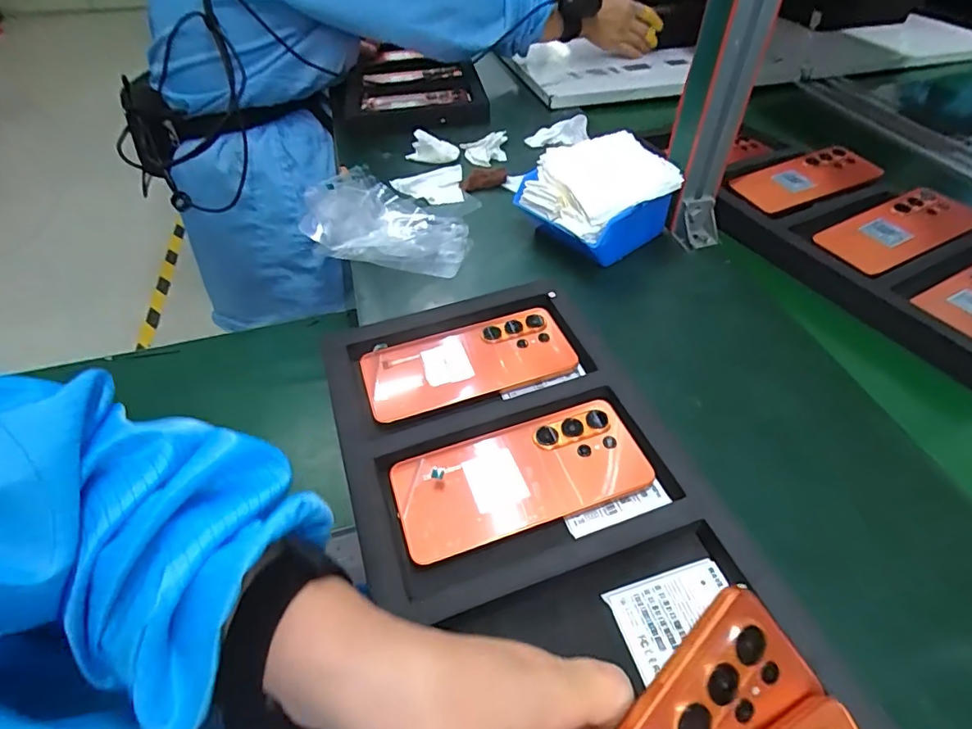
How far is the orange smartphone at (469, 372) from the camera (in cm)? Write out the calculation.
Opposite edges: (366, 390), (567, 337)
Physical size across the line of sight ≈ 17.2 cm
Size in the image = √((567 - 366)² + (390 - 337)²) = 208 px
Focal length ≈ 520 px
Distance = focal length × physical size / size in the image = 520 × 17.2 / 208 = 43.0 cm
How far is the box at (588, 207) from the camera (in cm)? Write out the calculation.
Opposite edges: (547, 149), (661, 233)
Physical size across the line of sight ≈ 15.3 cm
Size in the image = √((661 - 547)² + (233 - 149)²) = 142 px
Distance = focal length × physical size / size in the image = 520 × 15.3 / 142 = 56.0 cm
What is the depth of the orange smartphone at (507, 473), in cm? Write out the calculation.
Opposite edges: (399, 519), (635, 441)
Physical size across the line of sight ≈ 17.0 cm
Size in the image = √((635 - 399)² + (519 - 441)²) = 249 px
Distance = focal length × physical size / size in the image = 520 × 17.0 / 249 = 35.5 cm
